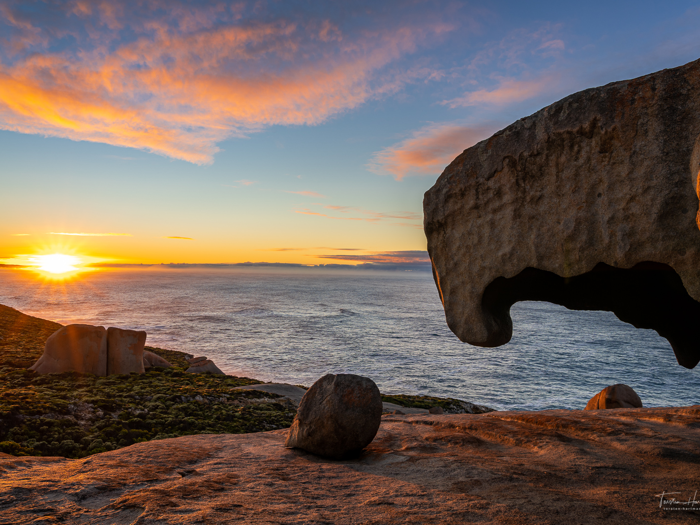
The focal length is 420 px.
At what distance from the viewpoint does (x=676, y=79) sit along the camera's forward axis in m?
5.40

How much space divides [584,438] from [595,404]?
10731mm

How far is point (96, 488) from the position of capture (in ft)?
16.3

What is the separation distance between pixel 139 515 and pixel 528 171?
6.87 metres

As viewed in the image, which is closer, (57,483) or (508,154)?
(57,483)

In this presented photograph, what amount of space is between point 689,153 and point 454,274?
12.4 ft

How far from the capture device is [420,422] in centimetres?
912

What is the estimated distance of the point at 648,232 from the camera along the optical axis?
565 cm

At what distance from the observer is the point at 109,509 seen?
4.32 meters

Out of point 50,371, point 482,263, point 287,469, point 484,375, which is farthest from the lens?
point 484,375

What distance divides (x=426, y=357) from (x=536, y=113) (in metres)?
35.5

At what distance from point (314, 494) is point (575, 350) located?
4653 cm

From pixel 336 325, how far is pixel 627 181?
183 ft

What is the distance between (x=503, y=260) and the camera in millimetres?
7065

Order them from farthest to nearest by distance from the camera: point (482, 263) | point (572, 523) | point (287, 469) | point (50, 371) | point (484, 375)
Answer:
point (484, 375), point (50, 371), point (482, 263), point (287, 469), point (572, 523)

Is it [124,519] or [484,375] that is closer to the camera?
[124,519]

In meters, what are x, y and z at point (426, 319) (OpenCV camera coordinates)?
(13.30, 9.94, 72.49)

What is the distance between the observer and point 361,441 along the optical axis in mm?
6981

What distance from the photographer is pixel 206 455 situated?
7.07 meters

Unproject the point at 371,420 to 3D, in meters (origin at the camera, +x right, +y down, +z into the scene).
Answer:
(0.37, 2.67, 7.03)

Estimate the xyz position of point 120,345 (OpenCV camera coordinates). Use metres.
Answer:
(-10.87, 3.91, 19.65)

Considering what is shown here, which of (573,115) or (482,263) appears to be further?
(482,263)

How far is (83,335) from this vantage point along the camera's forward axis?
18.8 m
